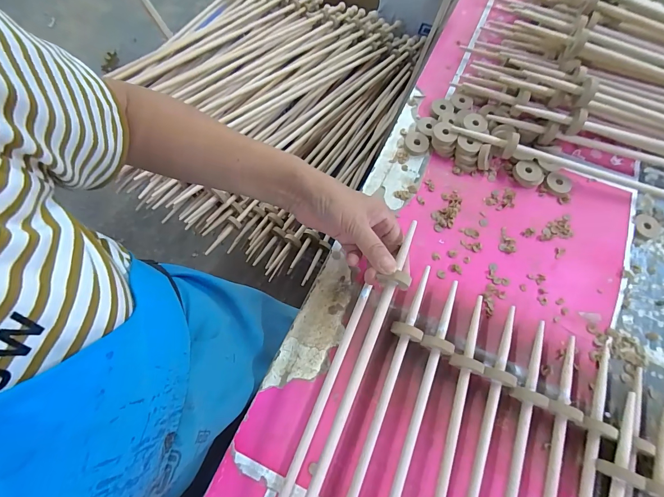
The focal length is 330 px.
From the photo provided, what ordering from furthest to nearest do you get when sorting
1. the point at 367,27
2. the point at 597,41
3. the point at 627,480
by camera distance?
the point at 367,27 > the point at 597,41 > the point at 627,480

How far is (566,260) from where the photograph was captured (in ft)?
1.38

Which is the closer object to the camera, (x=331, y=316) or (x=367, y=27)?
(x=331, y=316)

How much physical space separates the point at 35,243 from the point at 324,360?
279mm

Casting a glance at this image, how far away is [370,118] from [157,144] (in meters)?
0.55

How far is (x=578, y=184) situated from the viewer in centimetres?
46.3

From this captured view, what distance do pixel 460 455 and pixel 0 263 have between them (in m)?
0.41

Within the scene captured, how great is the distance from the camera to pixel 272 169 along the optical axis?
0.33 m

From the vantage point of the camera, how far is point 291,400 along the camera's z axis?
1.156 ft

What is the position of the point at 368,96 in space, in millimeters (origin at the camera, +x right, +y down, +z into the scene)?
(87, -360, 768)

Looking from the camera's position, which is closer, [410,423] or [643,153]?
[410,423]

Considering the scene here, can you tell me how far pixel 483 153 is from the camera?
453 millimetres

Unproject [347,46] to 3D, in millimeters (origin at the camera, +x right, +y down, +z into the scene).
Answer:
(37, -479, 771)

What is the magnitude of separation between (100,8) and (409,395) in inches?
81.30

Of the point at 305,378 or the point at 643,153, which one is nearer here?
the point at 305,378

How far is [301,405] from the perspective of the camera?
35.1cm

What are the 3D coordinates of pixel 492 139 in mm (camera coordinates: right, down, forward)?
(222, -151, 448)

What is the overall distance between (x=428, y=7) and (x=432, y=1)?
20mm

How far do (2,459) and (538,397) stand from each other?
1.335ft

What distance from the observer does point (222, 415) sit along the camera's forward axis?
1.083 feet

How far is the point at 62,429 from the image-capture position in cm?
16.9

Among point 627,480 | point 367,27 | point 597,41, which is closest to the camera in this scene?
point 627,480

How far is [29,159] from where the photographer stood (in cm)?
19.9
